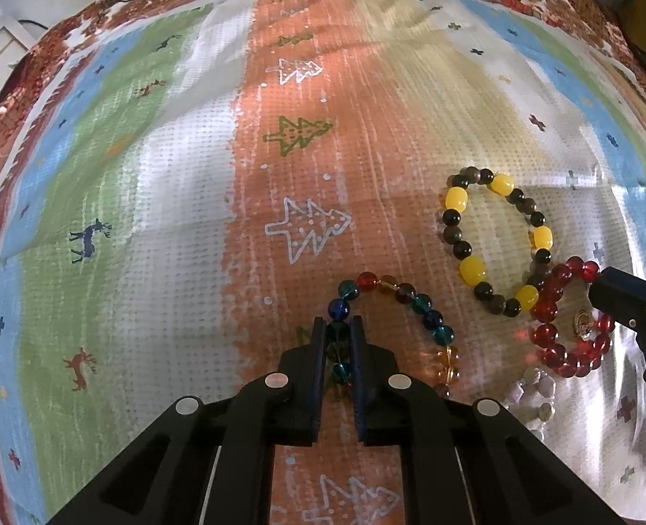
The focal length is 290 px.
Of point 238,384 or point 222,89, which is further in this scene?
point 222,89

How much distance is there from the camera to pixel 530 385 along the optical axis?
0.108 meters

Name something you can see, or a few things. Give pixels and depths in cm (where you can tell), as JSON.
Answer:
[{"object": "patterned cloth", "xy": [181, 191], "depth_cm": 15.2}, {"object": "multicoloured bracelet", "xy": [397, 304]}]

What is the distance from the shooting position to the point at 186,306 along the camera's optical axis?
127 mm

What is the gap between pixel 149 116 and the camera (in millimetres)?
181

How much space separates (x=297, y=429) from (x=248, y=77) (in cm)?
23.0

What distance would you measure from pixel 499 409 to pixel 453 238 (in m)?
0.093

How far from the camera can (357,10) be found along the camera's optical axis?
0.235 meters

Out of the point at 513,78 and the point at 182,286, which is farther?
the point at 513,78

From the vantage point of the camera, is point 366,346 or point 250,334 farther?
point 250,334

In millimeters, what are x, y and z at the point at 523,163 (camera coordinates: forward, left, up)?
(151, -134, 67)

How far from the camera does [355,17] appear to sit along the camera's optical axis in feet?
0.753

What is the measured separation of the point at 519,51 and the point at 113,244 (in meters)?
0.449

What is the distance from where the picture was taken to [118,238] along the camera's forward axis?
5.54 inches

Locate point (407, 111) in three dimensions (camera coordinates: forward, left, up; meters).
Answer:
(0.170, -0.056, 0.102)

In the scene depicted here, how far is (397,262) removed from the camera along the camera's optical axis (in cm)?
13.5

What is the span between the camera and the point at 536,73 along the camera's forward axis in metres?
0.196

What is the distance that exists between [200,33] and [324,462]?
1.272 ft
